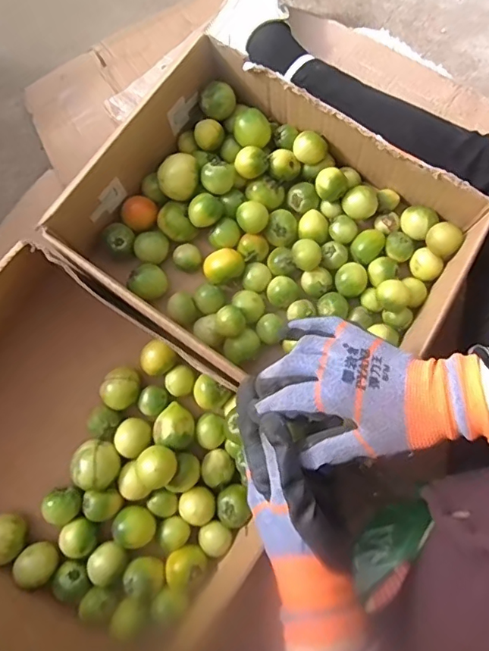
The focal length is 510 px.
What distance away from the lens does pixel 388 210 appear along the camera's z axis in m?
0.54

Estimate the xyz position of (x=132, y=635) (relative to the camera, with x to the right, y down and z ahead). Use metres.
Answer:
(-0.097, 0.270, 0.510)

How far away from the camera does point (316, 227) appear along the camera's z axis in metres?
0.54

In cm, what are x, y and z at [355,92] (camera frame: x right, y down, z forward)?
(12.7, -26.6, 53.8)

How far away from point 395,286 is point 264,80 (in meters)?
0.25

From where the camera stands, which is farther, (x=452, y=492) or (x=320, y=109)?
(x=320, y=109)

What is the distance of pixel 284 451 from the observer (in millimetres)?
365

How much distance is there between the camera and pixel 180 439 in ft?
1.74

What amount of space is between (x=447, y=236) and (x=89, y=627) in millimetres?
497

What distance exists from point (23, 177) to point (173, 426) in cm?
43.7

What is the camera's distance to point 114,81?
2.225ft

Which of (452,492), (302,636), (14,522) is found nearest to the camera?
(302,636)

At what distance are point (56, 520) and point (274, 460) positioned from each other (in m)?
0.26

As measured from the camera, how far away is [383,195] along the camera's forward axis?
53.2cm

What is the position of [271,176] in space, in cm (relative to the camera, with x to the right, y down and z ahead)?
(3.1, -16.8, 54.6)

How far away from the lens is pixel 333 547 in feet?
1.19

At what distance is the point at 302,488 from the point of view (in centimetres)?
36.3

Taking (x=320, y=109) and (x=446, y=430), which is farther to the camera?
(x=320, y=109)

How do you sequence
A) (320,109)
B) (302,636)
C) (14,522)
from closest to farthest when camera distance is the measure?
(302,636), (320,109), (14,522)

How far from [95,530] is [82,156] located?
0.43 meters

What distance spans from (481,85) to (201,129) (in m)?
0.43

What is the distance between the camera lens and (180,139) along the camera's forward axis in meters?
0.57

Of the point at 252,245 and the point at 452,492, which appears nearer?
the point at 452,492
